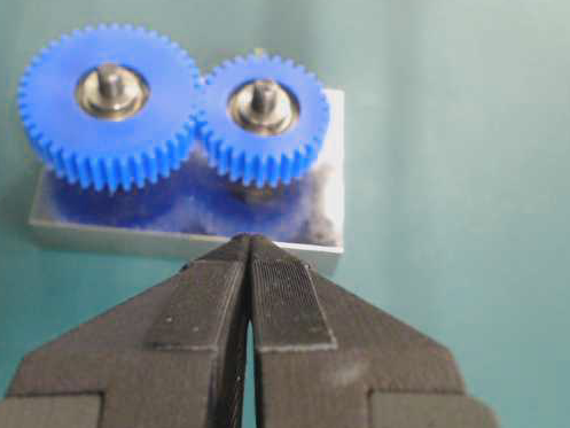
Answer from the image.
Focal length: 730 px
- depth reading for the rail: No rail in this image.
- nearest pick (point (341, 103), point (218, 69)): Point (218, 69).
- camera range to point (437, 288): 0.362 meters.
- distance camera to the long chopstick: Not visible.
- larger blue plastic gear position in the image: (107, 104)
